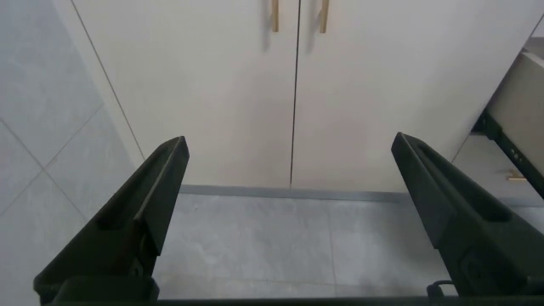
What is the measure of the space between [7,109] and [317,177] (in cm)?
67.7

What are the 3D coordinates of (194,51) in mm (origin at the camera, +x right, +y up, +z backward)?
(-154, 204, -539)

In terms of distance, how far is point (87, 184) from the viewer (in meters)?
0.574

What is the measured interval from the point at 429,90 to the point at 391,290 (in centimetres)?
54.0

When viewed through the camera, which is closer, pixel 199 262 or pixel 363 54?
pixel 363 54

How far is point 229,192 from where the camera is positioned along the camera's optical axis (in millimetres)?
962

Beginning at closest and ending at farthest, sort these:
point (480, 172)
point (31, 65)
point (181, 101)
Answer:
1. point (31, 65)
2. point (181, 101)
3. point (480, 172)

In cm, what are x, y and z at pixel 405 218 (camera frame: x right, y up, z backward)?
(44.0, -20.9, -90.2)

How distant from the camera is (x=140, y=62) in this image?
0.558m

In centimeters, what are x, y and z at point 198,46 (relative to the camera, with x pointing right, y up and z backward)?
(-14.4, 21.1, -53.2)

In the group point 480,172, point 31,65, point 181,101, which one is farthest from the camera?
point 480,172

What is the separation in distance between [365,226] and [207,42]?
0.716 metres

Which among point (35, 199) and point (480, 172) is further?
point (480, 172)

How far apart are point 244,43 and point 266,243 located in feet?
1.927

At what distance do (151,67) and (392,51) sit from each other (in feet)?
1.585

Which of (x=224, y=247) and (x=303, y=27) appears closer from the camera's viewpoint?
(x=303, y=27)

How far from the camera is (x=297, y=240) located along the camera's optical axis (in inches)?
33.81

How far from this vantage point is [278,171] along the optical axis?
0.791 meters

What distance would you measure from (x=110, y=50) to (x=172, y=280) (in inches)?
24.11

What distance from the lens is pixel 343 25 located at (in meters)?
0.496

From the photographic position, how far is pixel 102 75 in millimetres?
575

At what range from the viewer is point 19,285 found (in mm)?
423

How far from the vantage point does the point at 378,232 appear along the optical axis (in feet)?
2.854
